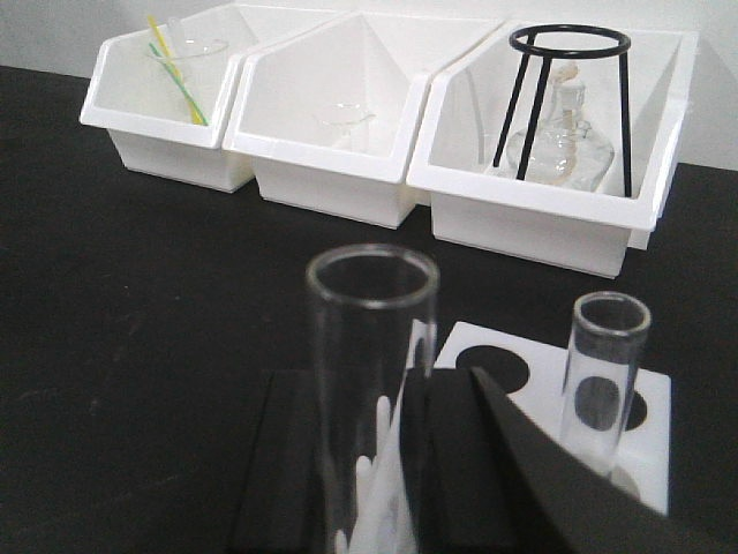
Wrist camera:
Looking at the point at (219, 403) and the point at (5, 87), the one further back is the point at (5, 87).
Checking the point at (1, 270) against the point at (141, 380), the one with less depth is the point at (141, 380).
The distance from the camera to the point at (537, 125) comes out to 0.414 meters.
